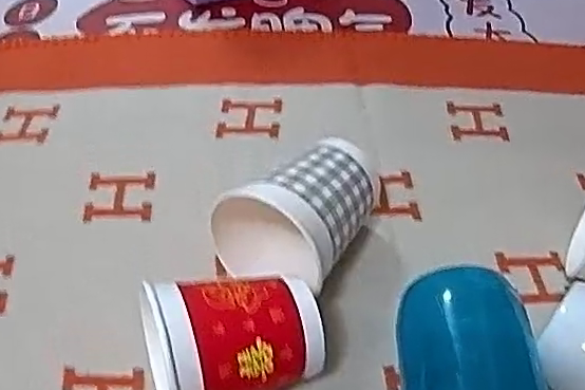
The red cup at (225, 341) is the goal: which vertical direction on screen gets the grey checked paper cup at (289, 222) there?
down
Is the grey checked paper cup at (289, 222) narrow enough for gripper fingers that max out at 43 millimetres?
no
